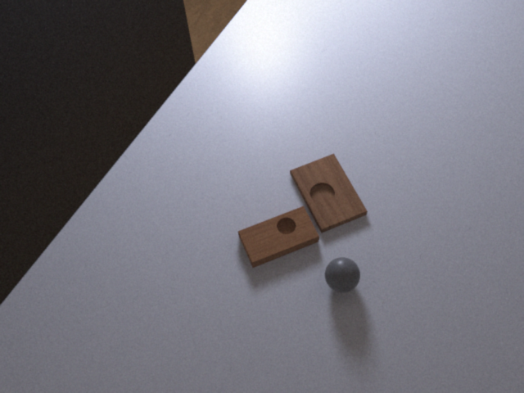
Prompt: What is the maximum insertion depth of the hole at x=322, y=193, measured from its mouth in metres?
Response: 0.005 meters.

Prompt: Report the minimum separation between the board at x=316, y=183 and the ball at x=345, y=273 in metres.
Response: 0.043 meters.

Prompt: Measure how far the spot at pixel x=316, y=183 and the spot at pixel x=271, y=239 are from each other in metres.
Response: 0.088 meters.

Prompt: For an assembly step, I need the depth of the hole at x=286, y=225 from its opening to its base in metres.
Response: 0.008 meters.

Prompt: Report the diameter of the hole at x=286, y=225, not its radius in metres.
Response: 0.021 meters.

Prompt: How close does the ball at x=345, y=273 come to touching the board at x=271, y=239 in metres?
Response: 0.034 meters.

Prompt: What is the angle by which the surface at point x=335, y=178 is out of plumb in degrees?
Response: 90°.

